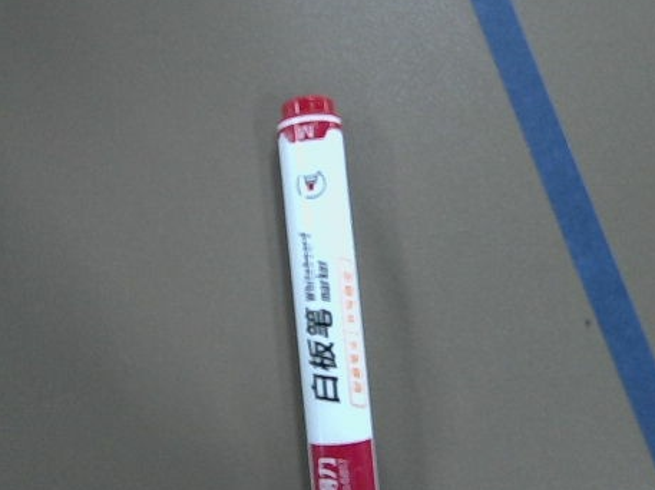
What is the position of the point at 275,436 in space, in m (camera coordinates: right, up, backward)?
(-0.012, -0.046, -0.157)

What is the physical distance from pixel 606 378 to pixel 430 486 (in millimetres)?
50

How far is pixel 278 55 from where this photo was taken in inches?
6.61

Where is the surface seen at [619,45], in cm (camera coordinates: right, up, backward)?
(7.4, 5.0, -17.2)

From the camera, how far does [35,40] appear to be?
16.5cm

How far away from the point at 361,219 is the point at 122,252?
0.059m

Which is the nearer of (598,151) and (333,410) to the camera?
(333,410)

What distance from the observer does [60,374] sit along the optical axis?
15.6 cm

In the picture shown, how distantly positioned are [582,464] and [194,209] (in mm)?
111

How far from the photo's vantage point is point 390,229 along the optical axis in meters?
0.164

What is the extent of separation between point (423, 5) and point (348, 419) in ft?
0.342

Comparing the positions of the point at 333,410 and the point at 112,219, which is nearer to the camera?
the point at 333,410

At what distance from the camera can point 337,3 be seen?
6.70 inches

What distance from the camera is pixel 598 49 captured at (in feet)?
0.564

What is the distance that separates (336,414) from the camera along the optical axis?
0.141m

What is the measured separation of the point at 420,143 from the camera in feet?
0.548

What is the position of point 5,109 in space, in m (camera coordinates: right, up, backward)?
(-0.080, 0.034, -0.163)

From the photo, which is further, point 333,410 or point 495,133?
point 495,133

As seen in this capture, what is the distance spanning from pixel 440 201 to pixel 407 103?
26mm

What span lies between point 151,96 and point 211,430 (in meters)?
0.083

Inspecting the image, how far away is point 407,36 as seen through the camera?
0.170 metres
